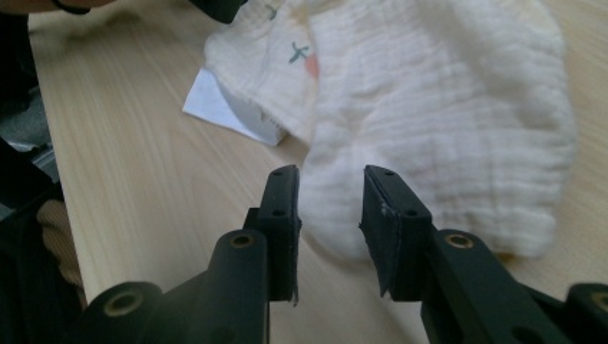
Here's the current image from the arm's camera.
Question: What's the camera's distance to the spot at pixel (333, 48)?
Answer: 0.155 m

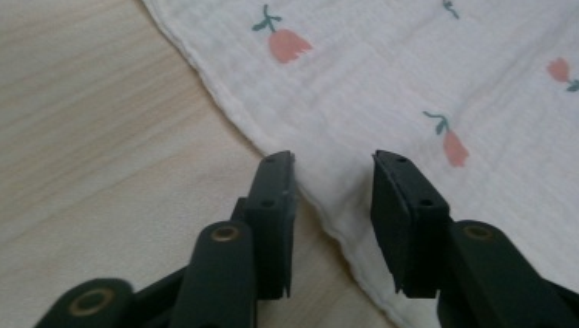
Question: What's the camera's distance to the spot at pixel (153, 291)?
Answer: 0.062 m

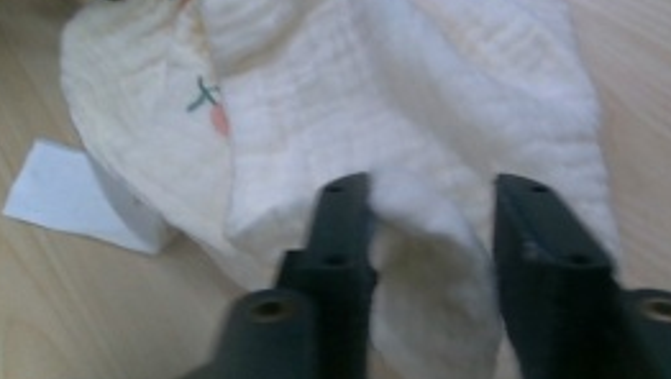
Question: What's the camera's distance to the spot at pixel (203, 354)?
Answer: 0.152 m

